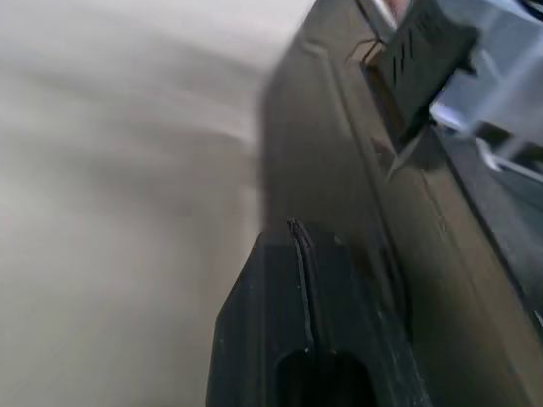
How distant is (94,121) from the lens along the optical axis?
17.3 centimetres

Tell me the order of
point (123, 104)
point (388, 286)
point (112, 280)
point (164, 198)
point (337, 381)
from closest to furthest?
point (337, 381), point (388, 286), point (112, 280), point (164, 198), point (123, 104)

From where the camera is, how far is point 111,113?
0.595ft

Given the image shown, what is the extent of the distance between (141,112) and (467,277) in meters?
0.166

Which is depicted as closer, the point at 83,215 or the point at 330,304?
the point at 330,304

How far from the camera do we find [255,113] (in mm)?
227

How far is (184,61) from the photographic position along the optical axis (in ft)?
0.783

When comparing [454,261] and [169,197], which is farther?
[169,197]

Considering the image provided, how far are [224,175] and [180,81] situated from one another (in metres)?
0.076

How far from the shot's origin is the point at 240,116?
220 mm

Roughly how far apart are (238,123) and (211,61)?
0.064m

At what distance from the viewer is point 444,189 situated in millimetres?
83

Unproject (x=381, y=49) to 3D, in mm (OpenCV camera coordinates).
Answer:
(33, -47, 119)

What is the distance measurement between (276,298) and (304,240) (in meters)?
0.015

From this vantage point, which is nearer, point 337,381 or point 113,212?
point 337,381

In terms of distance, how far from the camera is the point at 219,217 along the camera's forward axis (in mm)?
164

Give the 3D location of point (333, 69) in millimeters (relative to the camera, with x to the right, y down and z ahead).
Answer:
(23, -50, 145)

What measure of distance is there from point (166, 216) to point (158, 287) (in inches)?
1.29

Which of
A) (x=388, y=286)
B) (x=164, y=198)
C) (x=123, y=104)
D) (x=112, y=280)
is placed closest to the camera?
(x=388, y=286)

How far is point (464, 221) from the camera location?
0.078m

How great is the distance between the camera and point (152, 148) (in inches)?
6.94

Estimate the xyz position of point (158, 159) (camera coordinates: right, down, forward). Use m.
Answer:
(-0.051, -0.020, 0.173)
